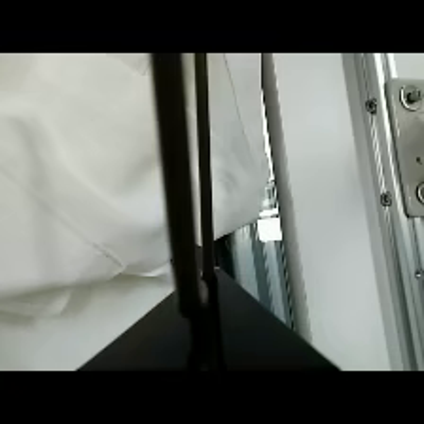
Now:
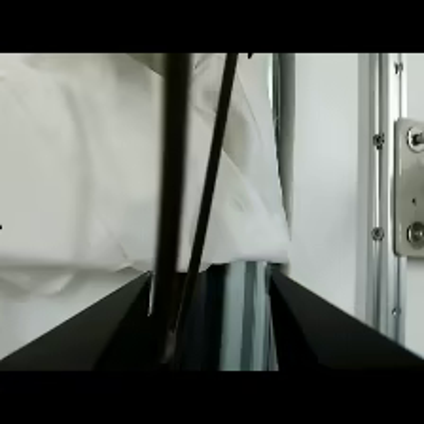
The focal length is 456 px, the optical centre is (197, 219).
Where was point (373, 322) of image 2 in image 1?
[397, 289]
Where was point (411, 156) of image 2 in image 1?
[408, 115]
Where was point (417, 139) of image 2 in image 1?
[411, 97]
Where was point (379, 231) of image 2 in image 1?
[387, 197]
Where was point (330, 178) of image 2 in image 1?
[327, 153]
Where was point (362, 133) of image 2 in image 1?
[353, 101]
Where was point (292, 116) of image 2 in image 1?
[277, 98]
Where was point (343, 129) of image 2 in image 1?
[332, 101]
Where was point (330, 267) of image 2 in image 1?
[342, 241]
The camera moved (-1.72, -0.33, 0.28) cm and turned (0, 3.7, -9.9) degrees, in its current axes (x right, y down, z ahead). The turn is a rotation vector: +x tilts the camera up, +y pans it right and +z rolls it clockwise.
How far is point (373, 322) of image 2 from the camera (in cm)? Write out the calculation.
In image 1: (397, 289)
Lens distortion: small
Corrected for the turn = (397, 289) rotated by (0, -3.7, 9.9) degrees = (348, 317)
Disparity in x = 348 − 373 = -25 px
Pixels from centre = 348 − 197 = 151 px
Depth = (focal length × move right − pixels from centre × move ahead) / disparity = (456 × (-1.72) − 151 × 0.28) / (-25) = (-784.32 − 42.28) / (-25) = -826.6 / (-25) = 33.1 cm
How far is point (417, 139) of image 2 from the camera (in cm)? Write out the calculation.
In image 1: (411, 97)
Lens distortion: small
Corrected for the turn = (411, 97) rotated by (0, -3.7, 9.9) degrees = (393, 136)
Disparity in x = 393 − 417 = -24 px
Pixels from centre = 393 − 197 = 196 px
Depth = (focal length × move right − pixels from centre × move ahead) / disparity = (456 × (-1.72) − 196 × 0.28) / (-24) = (-784.32 − 54.88) / (-24) = -839.2 / (-24) = 35.0 cm
